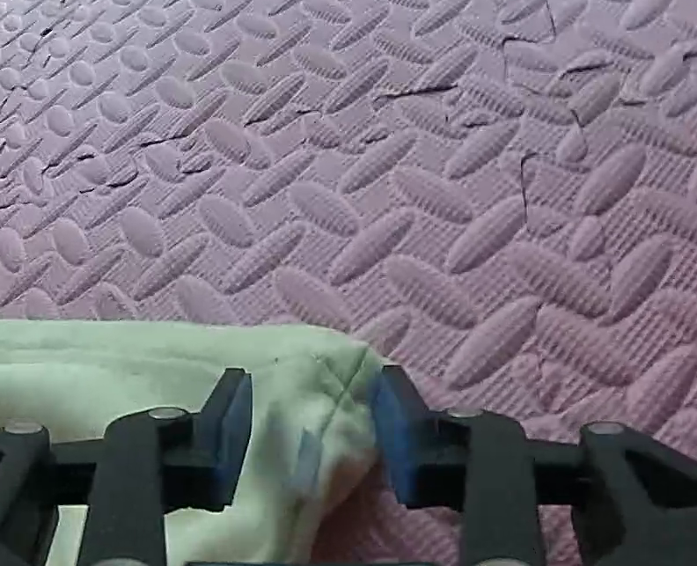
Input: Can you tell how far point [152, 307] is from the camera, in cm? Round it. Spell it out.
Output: Twenty-three centimetres.
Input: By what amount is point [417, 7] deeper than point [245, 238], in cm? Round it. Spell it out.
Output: Four centimetres.
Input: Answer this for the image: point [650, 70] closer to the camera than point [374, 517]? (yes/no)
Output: No.
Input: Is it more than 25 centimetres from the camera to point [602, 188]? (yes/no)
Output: No.
